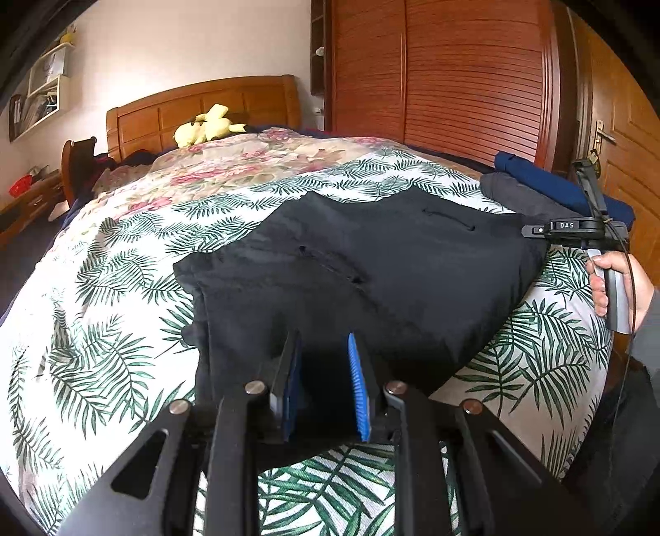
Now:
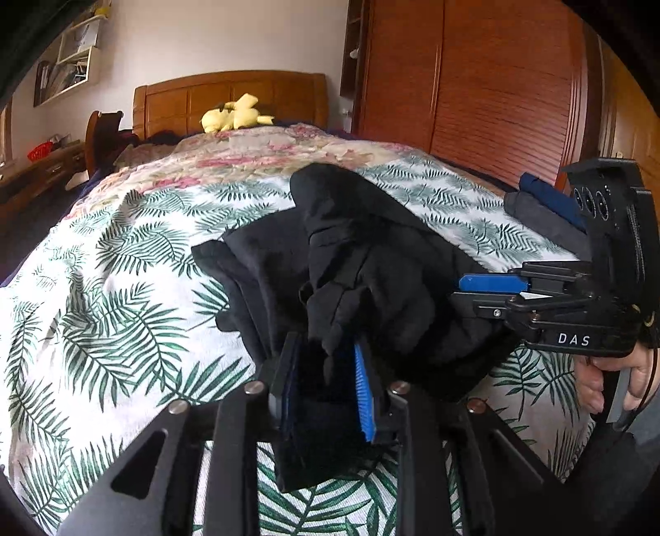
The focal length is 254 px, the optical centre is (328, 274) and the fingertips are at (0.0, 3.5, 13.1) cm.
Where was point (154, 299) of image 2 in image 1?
[125, 330]
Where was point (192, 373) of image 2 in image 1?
[157, 401]
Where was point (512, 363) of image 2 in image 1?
[489, 362]
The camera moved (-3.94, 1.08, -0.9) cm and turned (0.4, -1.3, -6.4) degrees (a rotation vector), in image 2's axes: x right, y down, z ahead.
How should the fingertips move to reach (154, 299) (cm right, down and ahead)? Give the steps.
Match in image 1: (125, 330)
Lens distortion: too large to triangulate
Depth by eye ≈ 22.5 cm
Right of the camera ≈ -18.6 cm
Down from the camera ≈ 2.7 cm
From the fingertips = (right, down, depth) - fingertips = (-18.6, 2.7, 22.5) - (0.0, 3.5, 13.1) = (-18.6, -0.8, 9.4) cm
Between the fingers? no
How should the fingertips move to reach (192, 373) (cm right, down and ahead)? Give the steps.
Match in image 1: (157, 401)
Lens distortion: too large to triangulate
Depth by eye ≈ 15.9 cm
Right of the camera ≈ -10.1 cm
Down from the camera ≈ 7.4 cm
From the fingertips = (right, down, depth) - fingertips = (-10.1, 7.4, 15.9) - (0.0, 3.5, 13.1) = (-10.1, 3.9, 2.8) cm
Between the fingers? no
